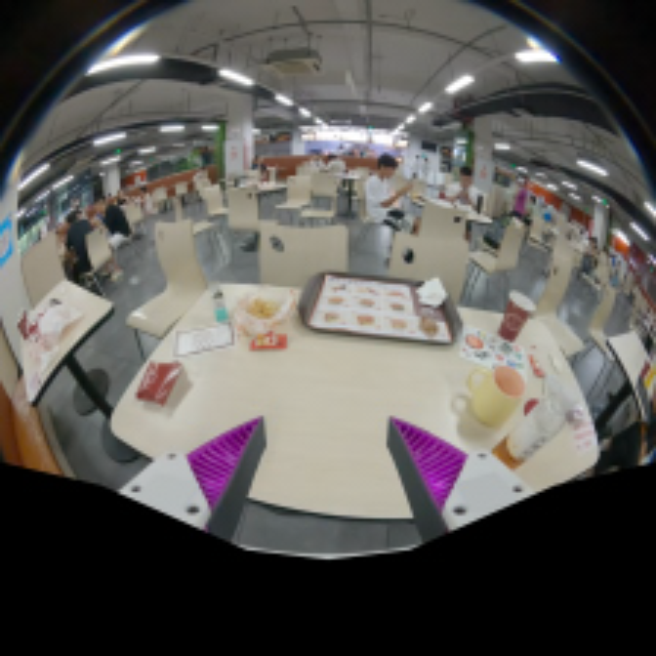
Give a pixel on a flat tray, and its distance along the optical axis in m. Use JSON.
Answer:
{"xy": [376, 306], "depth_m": 0.707}

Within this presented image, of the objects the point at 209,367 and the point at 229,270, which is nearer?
the point at 209,367

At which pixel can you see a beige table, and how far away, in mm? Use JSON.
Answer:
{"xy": [323, 396], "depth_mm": 475}

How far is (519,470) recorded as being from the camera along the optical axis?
0.313 meters

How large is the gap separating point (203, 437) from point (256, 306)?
34.9 centimetres

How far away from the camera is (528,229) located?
148.11 inches

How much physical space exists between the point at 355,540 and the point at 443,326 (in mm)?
936

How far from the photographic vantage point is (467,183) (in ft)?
7.991

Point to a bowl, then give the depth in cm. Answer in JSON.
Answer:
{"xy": [265, 306], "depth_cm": 62.7}

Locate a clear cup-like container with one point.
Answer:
(531, 431)

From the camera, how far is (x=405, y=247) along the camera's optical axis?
2.977 ft

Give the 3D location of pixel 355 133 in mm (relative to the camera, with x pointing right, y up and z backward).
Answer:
(810, 5748, -5932)

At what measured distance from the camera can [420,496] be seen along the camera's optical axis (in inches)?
3.04

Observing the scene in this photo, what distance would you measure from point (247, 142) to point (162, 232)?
6.368 m

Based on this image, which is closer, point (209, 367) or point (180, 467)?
point (180, 467)

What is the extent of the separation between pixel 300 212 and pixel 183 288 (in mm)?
2065

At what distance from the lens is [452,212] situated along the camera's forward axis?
162.9cm

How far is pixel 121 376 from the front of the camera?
1362mm

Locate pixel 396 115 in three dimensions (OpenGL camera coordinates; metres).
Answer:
(1.989, 6.156, -5.269)

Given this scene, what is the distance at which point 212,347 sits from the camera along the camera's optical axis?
56.9 centimetres

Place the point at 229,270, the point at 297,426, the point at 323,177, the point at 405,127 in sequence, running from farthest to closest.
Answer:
the point at 405,127 > the point at 323,177 > the point at 229,270 > the point at 297,426
